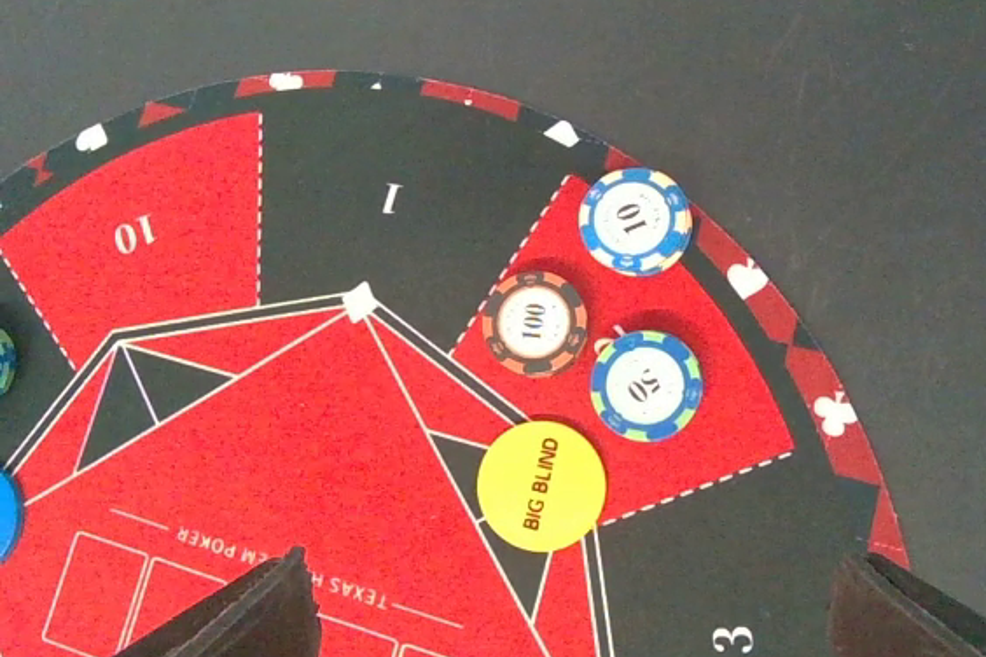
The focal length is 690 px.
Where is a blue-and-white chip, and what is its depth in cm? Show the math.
Position in the image: (635, 212)
Endpoints: (579, 221), (691, 221)
Size in pixels = 691 − 579 = 112 px
True size ≈ 4.2 cm
Depth = focal length × true size / size in pixels = 690 × 4.2 / 112 = 25.9 cm
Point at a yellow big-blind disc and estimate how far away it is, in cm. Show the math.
Position in the image: (542, 474)
Endpoints: (541, 421), (541, 551)
Size in pixels = 551 − 421 = 130 px
True size ≈ 4.8 cm
Depth = focal length × true size / size in pixels = 690 × 4.8 / 130 = 25.5 cm
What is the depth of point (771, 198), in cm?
26.6
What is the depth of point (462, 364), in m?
0.271
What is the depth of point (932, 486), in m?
0.243
